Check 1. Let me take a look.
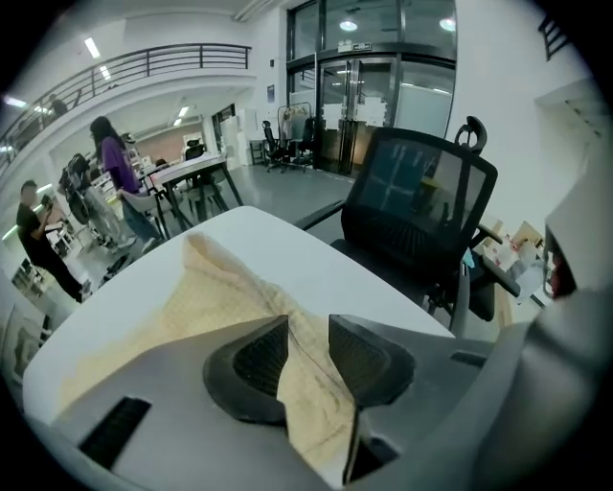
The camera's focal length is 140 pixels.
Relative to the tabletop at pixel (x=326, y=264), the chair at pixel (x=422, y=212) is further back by 22 centimetres.
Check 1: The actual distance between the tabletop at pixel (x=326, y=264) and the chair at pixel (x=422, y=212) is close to 47 centimetres.
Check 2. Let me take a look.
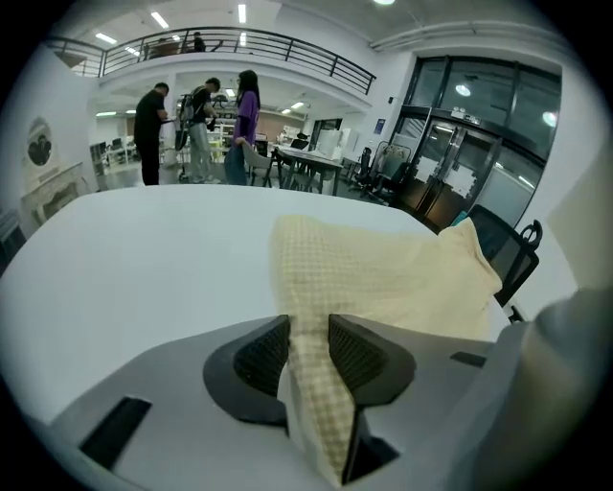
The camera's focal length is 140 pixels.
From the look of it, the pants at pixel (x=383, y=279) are 15 centimetres from the camera.
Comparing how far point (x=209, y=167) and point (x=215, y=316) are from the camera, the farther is point (x=209, y=167).
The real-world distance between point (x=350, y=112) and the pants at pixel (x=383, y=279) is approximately 634 centimetres.
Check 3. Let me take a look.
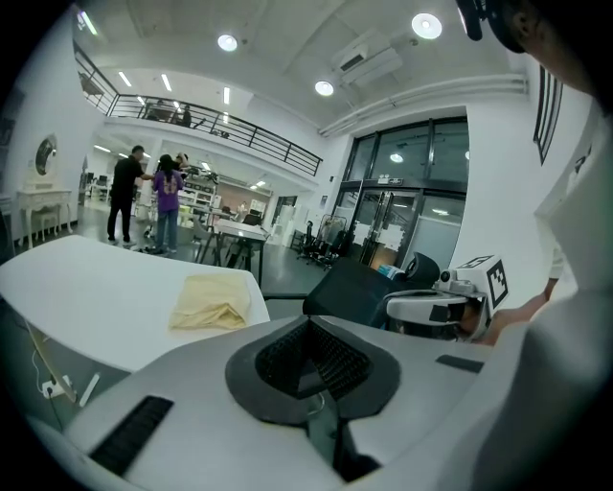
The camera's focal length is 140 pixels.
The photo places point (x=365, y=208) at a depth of 369 centimetres.
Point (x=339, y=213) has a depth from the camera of 446 centimetres.
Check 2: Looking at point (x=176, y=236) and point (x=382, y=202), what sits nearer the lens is point (x=176, y=236).
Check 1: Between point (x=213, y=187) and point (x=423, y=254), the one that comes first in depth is point (x=423, y=254).
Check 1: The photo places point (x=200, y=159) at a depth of 135 centimetres.
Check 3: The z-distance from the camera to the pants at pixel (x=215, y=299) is 38 centimetres.
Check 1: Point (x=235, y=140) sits 377 centimetres from the camera.
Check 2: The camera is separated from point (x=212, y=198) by 25 centimetres.
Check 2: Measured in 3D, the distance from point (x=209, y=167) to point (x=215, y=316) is 274 centimetres.
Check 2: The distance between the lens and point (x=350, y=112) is 404 centimetres.
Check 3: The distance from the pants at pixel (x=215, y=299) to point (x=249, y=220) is 357 centimetres.
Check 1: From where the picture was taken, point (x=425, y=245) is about 45 centimetres away.
